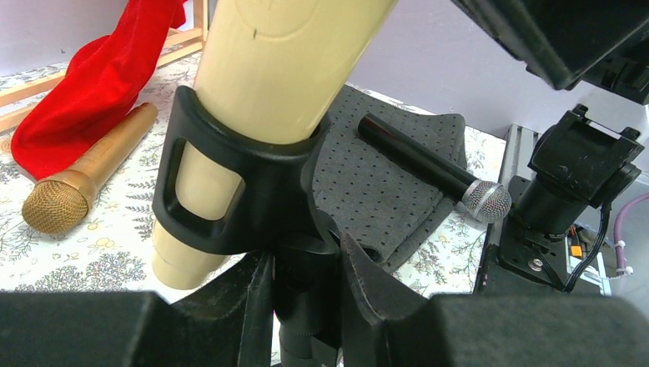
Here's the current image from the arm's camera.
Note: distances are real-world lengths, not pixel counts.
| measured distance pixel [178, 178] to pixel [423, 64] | 71 centimetres |
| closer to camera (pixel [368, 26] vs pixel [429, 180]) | pixel [368, 26] |
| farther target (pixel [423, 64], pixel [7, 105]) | pixel [423, 64] |
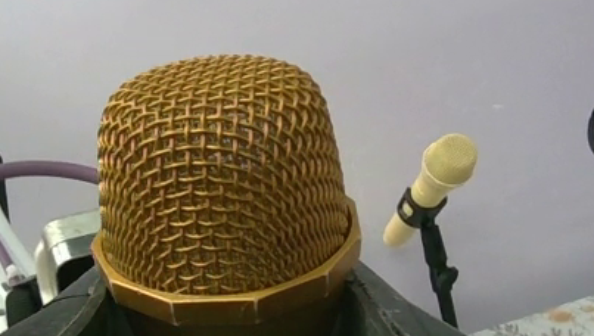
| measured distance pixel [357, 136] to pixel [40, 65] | 40 centimetres |
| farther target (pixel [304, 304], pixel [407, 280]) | pixel [407, 280] |
